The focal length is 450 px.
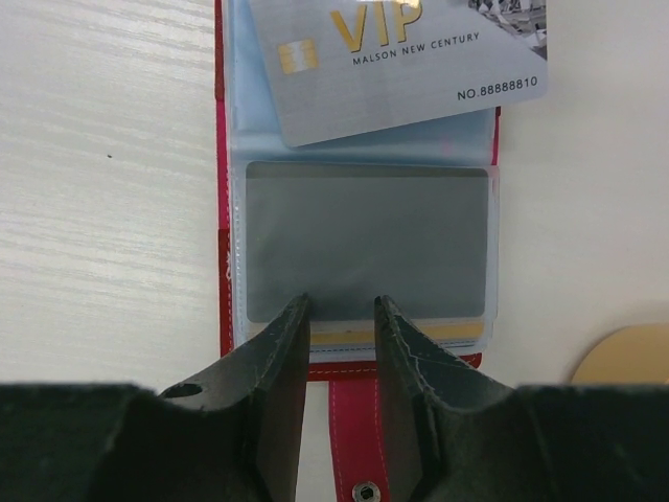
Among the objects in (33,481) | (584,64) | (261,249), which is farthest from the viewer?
(584,64)

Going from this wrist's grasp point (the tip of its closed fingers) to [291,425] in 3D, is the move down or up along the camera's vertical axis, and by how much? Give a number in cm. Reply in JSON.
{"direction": "down", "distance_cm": 1.9}

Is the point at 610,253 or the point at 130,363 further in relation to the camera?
the point at 610,253

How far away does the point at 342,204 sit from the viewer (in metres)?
0.154

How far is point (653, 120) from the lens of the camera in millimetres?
187

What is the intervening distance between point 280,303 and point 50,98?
101 millimetres

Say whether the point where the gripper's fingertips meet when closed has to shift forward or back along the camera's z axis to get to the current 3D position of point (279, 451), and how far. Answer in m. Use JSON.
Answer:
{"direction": "back", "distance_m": 0.069}

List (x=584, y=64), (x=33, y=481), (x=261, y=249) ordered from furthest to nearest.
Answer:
(x=584, y=64), (x=261, y=249), (x=33, y=481)

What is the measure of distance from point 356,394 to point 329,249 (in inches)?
2.40

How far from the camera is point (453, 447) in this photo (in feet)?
0.160

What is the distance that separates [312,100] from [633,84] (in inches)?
5.47

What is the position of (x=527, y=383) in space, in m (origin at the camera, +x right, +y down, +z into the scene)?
(0.083, 0.057, 0.192)

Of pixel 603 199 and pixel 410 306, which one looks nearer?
pixel 410 306

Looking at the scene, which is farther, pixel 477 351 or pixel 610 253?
pixel 610 253

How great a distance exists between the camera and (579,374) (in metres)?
0.187

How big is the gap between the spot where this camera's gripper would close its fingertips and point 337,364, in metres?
0.031

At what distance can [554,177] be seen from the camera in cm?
18.3

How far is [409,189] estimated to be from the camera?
0.513ft

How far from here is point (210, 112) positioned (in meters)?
0.158

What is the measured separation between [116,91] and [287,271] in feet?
0.273

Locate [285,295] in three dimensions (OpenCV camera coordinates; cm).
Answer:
(-1.6, 1.5, 15.2)

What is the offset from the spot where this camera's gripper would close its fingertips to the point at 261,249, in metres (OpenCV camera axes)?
(-0.026, -0.018, 0.001)

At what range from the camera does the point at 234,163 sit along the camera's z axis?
0.506 ft

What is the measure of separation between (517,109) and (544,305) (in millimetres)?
82

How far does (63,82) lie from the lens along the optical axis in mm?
150

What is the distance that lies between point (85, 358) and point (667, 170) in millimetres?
246

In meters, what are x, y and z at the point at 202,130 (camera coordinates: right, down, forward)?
(-0.046, -0.042, 0.158)
